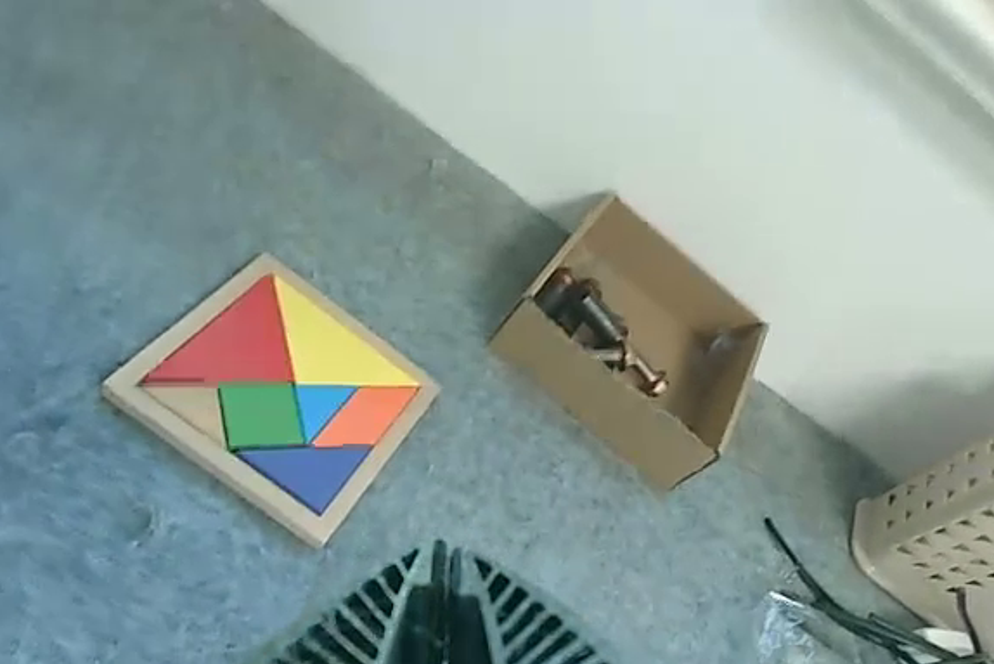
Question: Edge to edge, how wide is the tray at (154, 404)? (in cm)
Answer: Roughly 12.1 centimeters.

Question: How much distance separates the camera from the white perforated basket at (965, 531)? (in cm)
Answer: Roughly 50.2 centimeters.

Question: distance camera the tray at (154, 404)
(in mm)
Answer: Roughly 352 millimeters.

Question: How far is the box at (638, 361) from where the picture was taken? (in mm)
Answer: Roughly 520 millimeters.

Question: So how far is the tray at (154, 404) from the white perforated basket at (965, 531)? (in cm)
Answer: Roughly 48.4 centimeters.

